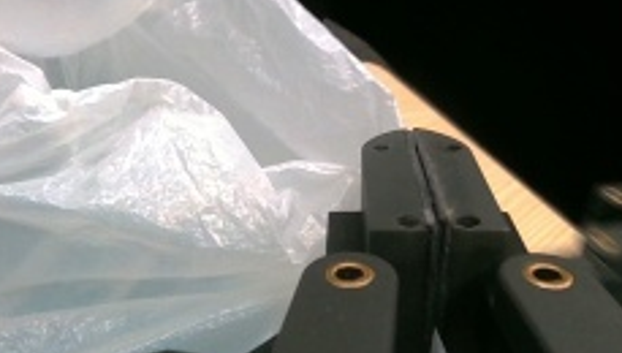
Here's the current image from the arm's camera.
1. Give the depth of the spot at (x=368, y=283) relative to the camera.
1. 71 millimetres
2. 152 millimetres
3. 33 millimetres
1.
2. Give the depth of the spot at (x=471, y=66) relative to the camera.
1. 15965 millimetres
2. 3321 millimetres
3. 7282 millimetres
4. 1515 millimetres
4.
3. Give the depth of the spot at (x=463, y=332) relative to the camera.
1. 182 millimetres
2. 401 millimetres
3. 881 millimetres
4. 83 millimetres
4.
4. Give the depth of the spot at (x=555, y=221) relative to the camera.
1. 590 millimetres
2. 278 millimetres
1.
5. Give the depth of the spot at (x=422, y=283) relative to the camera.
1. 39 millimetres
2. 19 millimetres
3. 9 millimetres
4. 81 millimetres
4.
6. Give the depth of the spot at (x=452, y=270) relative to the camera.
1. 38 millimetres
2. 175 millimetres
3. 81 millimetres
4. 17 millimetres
3.
